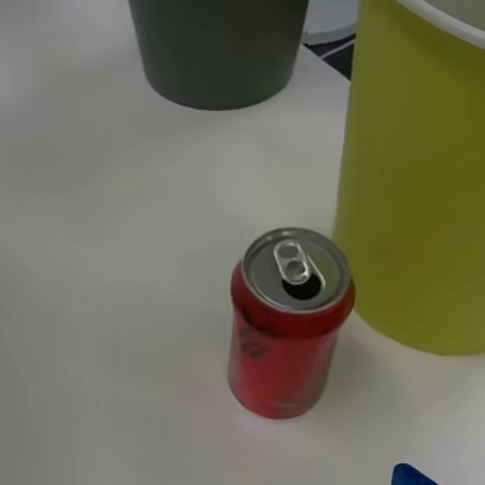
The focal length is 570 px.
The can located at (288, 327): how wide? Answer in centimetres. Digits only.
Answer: 5.5
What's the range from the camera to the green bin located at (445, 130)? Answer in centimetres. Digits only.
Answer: 25.2
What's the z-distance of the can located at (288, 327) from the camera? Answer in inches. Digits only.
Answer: 10.8
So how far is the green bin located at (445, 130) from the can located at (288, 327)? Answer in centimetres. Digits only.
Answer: 11.3
